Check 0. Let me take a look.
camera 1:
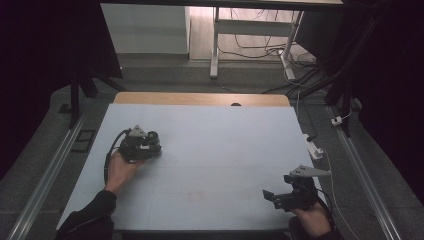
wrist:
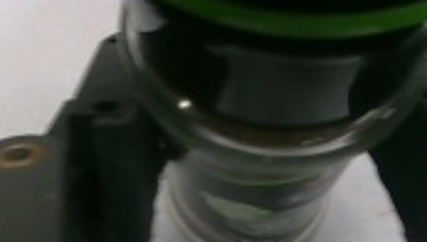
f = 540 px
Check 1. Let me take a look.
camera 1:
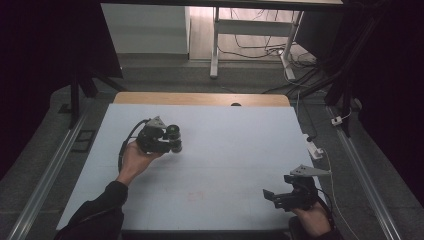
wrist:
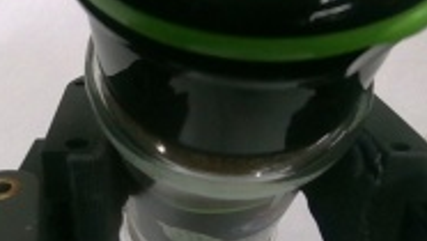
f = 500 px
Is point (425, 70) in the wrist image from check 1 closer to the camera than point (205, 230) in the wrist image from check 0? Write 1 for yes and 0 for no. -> 0
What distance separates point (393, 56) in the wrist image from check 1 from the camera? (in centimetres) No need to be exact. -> 24 cm
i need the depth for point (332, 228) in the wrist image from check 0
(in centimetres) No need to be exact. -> 14 cm
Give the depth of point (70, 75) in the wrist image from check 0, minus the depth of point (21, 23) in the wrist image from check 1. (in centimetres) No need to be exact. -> -7 cm
